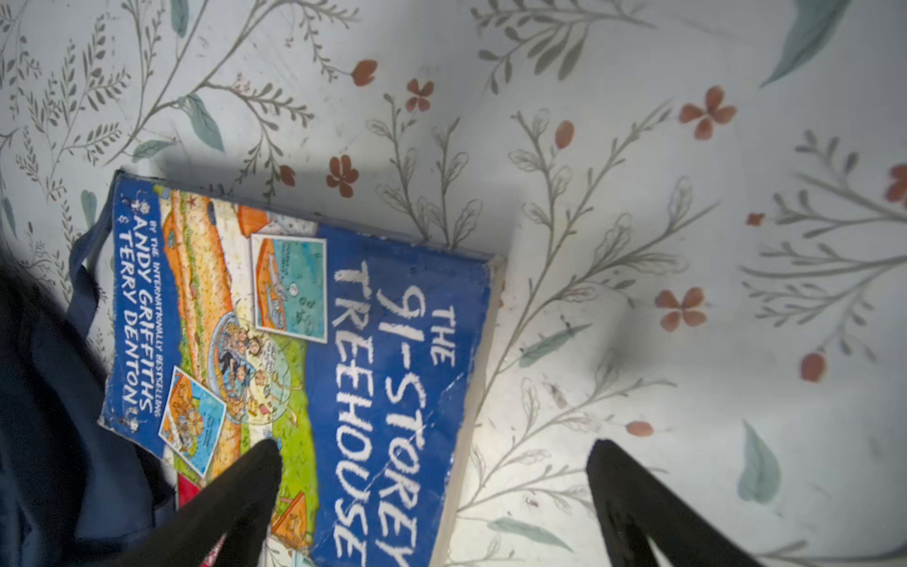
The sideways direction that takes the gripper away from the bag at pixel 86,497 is right.
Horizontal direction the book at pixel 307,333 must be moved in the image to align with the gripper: right.
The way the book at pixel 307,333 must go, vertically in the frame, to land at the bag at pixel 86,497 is down.
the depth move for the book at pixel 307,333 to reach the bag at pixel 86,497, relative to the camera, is farther
